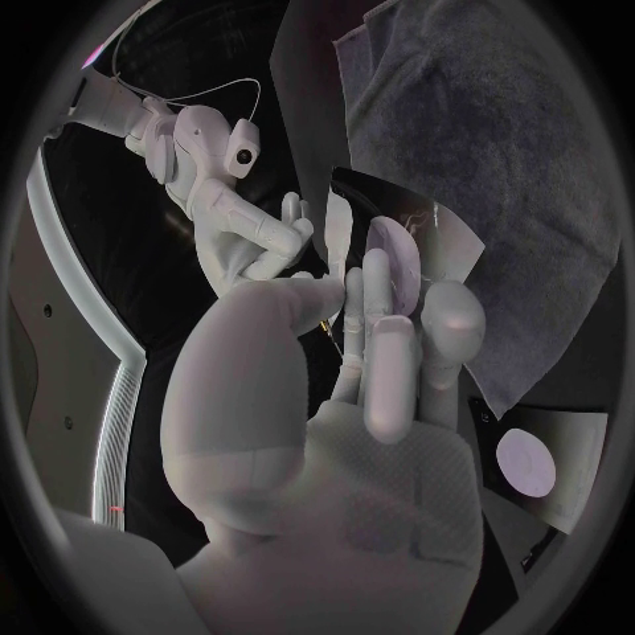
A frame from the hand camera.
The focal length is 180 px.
* **the point at (320,134) distance to camera:** 0.29 meters.
* **the point at (474,380) depth (from camera):** 0.16 meters.
* **the point at (180,326) / the point at (474,380) distance:** 1.68 meters.
